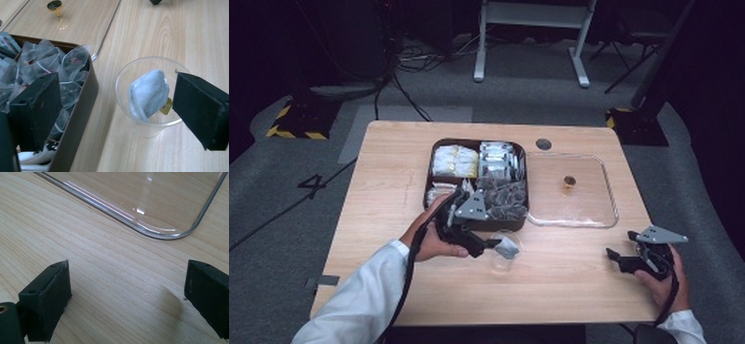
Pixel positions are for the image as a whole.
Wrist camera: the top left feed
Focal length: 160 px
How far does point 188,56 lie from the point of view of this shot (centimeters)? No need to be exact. Point 188,56 sits about 27 cm away.
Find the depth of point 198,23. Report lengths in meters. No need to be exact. Around 0.31 m.
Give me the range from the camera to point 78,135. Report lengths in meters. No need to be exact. I'd estimate 0.20 m.
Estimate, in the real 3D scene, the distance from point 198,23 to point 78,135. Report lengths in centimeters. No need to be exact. roughly 30 cm
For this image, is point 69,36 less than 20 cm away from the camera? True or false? False
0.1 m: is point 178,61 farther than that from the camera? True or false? True
